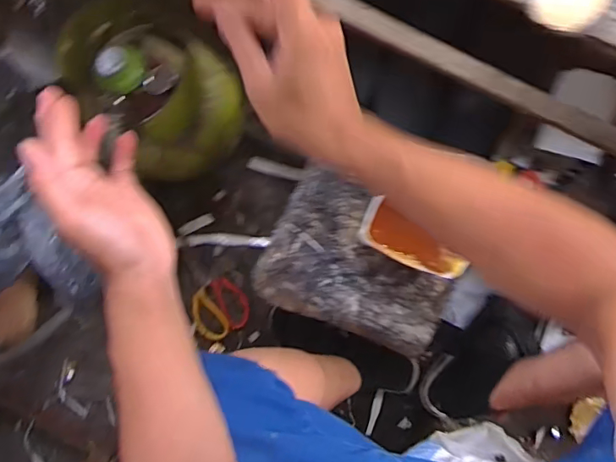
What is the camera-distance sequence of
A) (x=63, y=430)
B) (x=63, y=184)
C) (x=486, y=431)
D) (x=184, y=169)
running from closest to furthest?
(x=63, y=184) < (x=486, y=431) < (x=184, y=169) < (x=63, y=430)

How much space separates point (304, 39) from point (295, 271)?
1.261 feet

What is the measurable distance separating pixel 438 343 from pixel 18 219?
79.3 cm

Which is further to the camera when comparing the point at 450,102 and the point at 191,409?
the point at 450,102

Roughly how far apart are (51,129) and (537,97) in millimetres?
523

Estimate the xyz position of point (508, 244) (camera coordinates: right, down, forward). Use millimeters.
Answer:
(139, 9, 344)

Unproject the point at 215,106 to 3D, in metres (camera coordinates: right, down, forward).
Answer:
(-0.138, -0.186, 0.738)

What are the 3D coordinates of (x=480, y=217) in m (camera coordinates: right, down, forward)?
(0.120, -0.009, 0.346)

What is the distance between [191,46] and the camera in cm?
69.0

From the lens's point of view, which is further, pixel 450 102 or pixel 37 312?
pixel 37 312

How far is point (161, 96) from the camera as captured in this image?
2.161ft

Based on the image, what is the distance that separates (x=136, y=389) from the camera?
372 mm

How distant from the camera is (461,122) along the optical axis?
810 mm

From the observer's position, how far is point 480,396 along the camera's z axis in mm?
840

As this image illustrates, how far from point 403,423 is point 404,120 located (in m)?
0.547

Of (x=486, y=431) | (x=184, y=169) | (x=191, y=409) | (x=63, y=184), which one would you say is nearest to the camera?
(x=63, y=184)

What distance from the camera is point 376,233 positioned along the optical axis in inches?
24.22

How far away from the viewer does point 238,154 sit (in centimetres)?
93.2

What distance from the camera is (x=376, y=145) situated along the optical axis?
1.120 feet

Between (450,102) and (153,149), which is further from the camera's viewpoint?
(450,102)

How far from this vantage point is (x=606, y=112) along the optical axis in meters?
0.783

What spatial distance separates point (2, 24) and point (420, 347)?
965mm

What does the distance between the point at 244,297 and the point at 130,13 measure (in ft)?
1.649
